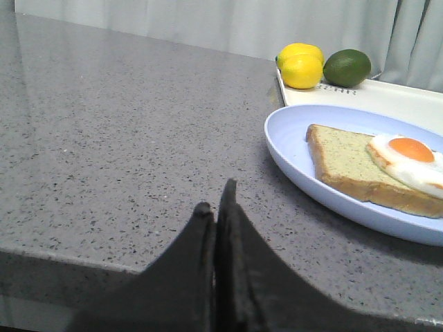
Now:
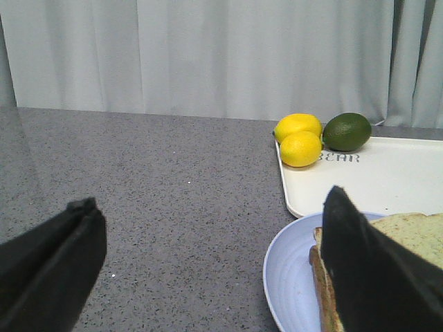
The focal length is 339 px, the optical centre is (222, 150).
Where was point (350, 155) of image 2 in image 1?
[347, 90]
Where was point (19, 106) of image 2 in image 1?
[16, 11]
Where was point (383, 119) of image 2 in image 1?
[381, 72]
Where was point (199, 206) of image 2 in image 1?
[199, 97]
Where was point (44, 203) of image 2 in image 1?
[42, 72]
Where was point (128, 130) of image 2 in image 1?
[129, 43]
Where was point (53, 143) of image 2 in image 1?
[52, 39]
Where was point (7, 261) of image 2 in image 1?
on the gripper
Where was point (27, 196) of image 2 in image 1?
[24, 65]
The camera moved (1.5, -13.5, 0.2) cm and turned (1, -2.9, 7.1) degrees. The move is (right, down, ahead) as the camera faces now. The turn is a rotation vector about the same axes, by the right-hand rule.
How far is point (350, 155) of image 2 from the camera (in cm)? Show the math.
In image 1: (347, 90)
Lens distortion: small
With the camera's turn undone = (347, 90) rotated by (-1, 2.9, -7.1) degrees = (358, 79)
Parallax in y = 79 − 155 = -76 px
Pixels from centre = 79 − 150 = -71 px
Depth = (focal length × move down − pixels from centre × move ahead) ÷ parallax = (339 × (-13.5) − (-71) × 0.2) ÷ (-76) = (-4576.5 − (-14.2)) ÷ (-76) = -4562.3 ÷ (-76) = 60.0 cm
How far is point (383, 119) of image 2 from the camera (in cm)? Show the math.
In image 1: (381, 72)
Lens distortion: small
With the camera's turn undone = (381, 72) rotated by (-1, 2.9, -7.1) degrees = (391, 56)
Parallax in y = 56 − 119 = -63 px
Pixels from centre = 56 − 150 = -94 px
Depth = (focal length × move down − pixels from centre × move ahead) ÷ parallax = (339 × (-13.5) − (-94) × 0.2) ÷ (-63) = (-4576.5 − (-18.8)) ÷ (-63) = -4557.7 ÷ (-63) = 72.3 cm
